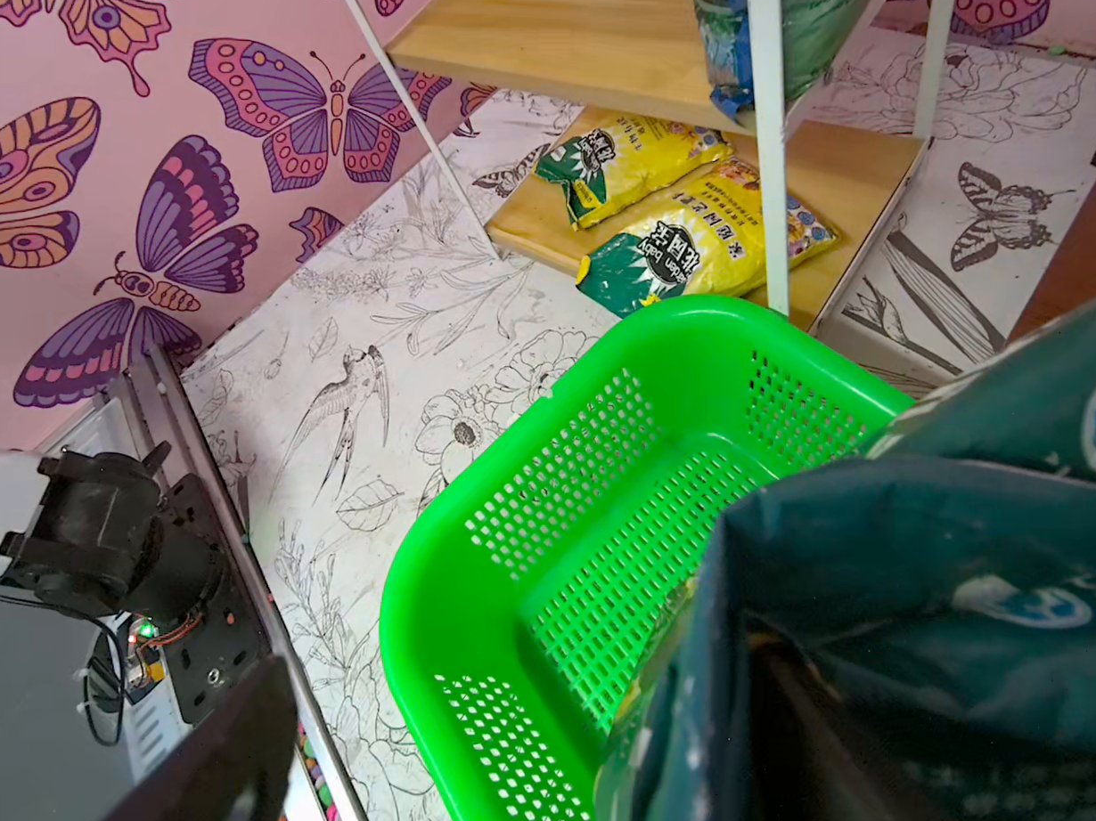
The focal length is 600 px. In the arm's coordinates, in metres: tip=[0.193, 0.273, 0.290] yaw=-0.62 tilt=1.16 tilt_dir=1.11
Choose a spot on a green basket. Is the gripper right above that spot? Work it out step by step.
Green basket: at (710, 402)
Going straight down, the gripper lands at: (715, 808)
Offset right in the picture ~ 0.036 m
Offset up in the picture ~ 0.195 m
Picture right, in the arm's axes = (cos(yaw), sin(yaw)) = (cos(-0.62), sin(-0.62)) = (0.814, -0.581)
Picture up, in the arm's axes = (-sin(yaw), cos(yaw)) = (0.581, 0.814)
Move = offset right * picture right + offset up * picture up = 0.036 * (0.814, -0.581) + 0.195 * (0.581, 0.814) = (0.143, 0.138) m
Target = tip + move = (0.193, 0.273) + (0.143, 0.138) = (0.336, 0.411) m
Distance to move = sqrt(0.143**2 + 0.138**2) = 0.199 m
Lined up (within 0.02 m)? 0.199 >= 0.02, so no
